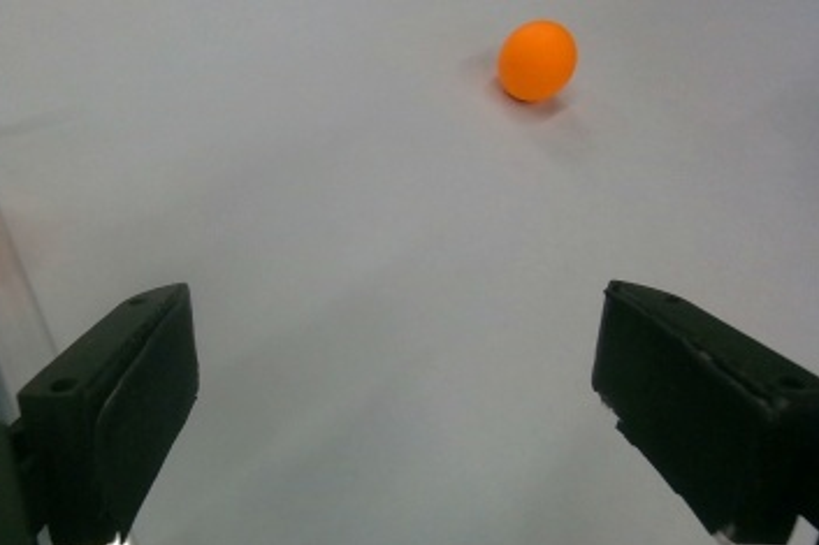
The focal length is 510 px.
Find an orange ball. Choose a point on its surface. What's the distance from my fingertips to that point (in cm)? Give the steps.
Where the fingertips would meet: at (388, 311), depth ≈ 11.4 cm
Orange ball: at (539, 54), depth ≈ 25.3 cm
Ahead = object depth − fingertip depth = 25.3 − 11.4 = 13.9 cm
Right of the fingertips ≈ 8.8 cm
Down from the fingertips ≈ -12.1 cm
Total distance = √(ahead² + right² + down²) = √(13.9² + 8.8² + (-12.1)²) = 20.4 cm
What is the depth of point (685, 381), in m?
0.06
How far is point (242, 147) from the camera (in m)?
0.24
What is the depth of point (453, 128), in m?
0.26
